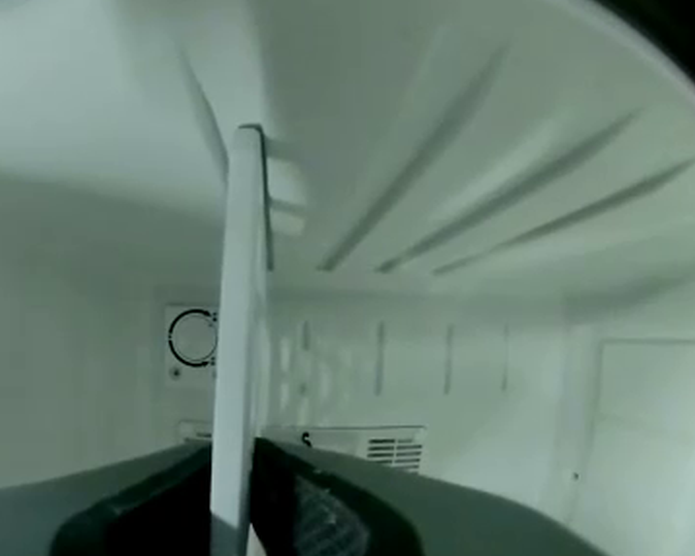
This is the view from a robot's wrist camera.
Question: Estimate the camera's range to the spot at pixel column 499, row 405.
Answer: 10.5 in

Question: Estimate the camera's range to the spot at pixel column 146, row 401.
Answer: 7.3 in

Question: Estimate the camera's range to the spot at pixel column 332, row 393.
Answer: 8.9 in

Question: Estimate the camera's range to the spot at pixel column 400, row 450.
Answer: 9.3 in

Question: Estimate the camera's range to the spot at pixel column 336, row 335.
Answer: 9.2 in

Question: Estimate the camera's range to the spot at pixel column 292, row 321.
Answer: 8.9 in

